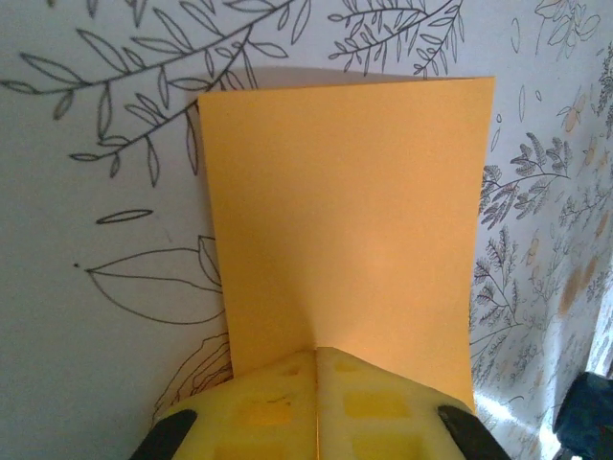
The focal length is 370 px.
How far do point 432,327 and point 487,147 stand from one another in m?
0.064

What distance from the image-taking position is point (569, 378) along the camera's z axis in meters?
0.348

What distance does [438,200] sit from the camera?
0.110 metres

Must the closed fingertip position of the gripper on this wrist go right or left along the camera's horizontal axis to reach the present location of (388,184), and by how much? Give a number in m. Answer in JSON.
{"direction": "right", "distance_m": 0.018}

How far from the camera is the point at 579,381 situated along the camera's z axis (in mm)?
372

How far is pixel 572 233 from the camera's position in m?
0.219

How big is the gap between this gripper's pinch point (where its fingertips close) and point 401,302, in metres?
0.034

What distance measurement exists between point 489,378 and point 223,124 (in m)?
0.194

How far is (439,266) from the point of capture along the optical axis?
0.121 metres

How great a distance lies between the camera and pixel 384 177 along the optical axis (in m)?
0.091

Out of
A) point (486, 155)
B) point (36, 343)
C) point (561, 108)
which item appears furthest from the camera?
point (561, 108)

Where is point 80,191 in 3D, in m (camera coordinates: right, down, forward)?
(-0.032, -0.005, 0.052)

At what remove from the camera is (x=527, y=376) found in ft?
0.795

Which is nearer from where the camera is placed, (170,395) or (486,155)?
(170,395)

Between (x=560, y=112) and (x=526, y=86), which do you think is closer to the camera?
(x=526, y=86)

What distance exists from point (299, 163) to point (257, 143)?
0.010m

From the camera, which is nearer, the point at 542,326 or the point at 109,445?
the point at 109,445

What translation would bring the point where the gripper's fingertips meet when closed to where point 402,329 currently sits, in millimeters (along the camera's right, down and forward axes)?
(27, -3, 23)

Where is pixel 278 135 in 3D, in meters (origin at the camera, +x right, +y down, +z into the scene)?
(-0.006, -0.017, 0.069)

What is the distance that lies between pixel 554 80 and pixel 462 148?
69 millimetres

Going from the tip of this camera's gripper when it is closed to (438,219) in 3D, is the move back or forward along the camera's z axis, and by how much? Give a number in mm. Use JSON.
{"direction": "forward", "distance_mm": 20}

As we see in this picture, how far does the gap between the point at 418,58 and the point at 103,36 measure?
6.9 centimetres

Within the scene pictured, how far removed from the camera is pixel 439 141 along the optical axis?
102mm

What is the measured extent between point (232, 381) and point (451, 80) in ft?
0.299

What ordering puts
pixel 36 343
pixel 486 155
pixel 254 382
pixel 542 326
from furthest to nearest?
1. pixel 542 326
2. pixel 486 155
3. pixel 254 382
4. pixel 36 343

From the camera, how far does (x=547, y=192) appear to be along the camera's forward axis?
0.172 metres

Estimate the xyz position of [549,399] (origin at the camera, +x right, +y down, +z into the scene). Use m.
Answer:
(0.203, 0.143, 0.313)
